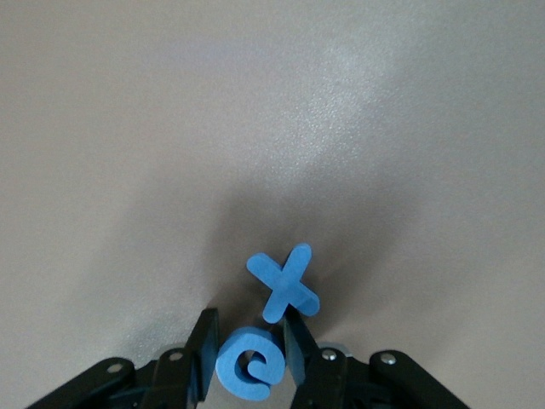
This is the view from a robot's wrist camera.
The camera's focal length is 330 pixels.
I need to know: is the spot at pixel x=327, y=131 over 3 in from the camera? Answer yes or no.
yes

How far does the blue X-shaped letter at pixel x=284, y=282 lie from the point of view of this shot?
approx. 5.7 in

distance camera the spot at pixel x=506, y=89
approx. 5.5 in

Depth reading at the spot at pixel x=431, y=26?
approx. 5.5 in

So is the spot at pixel x=484, y=315 further from the camera than 10 in, would you say? Answer yes or no.
no

The spot at pixel x=248, y=105 is how far from the camera?
approx. 5.8 in

